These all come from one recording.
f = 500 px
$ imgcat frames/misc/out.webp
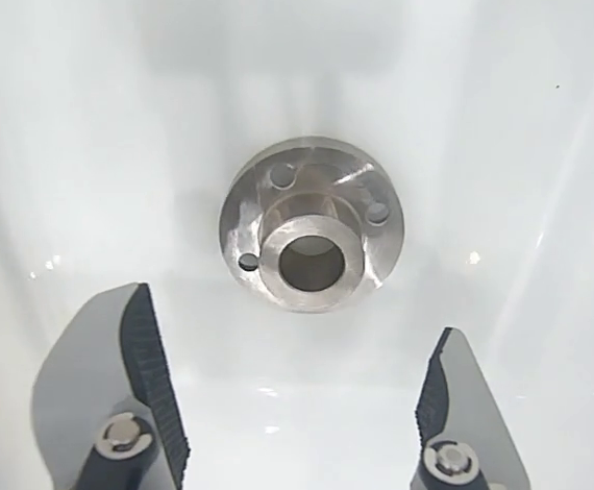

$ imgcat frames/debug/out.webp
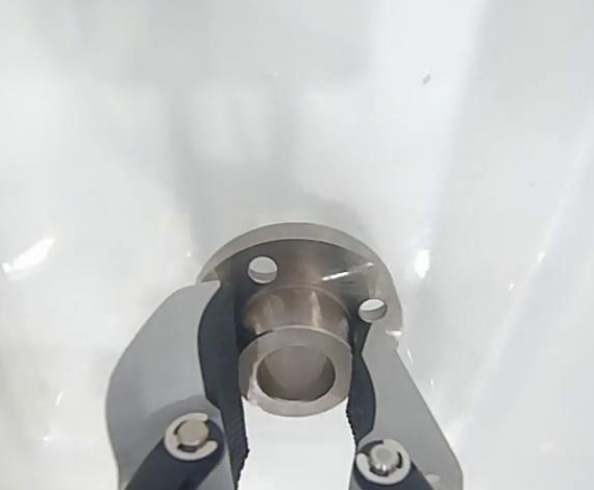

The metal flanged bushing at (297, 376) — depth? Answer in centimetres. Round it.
13
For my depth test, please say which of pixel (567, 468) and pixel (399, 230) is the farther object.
pixel (567, 468)
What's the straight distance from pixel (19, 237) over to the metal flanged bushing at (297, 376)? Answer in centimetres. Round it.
9
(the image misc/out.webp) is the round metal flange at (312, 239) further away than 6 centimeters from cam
Yes.
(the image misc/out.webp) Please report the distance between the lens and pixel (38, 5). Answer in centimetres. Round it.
13
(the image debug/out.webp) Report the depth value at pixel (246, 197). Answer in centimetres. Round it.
14
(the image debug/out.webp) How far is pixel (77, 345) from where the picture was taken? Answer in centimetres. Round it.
16
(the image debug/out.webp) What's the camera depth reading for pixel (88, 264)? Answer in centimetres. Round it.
15
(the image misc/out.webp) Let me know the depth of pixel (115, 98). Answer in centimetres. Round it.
14
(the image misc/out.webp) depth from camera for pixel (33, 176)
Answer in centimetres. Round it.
15
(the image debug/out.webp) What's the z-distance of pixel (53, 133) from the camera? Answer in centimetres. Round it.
13
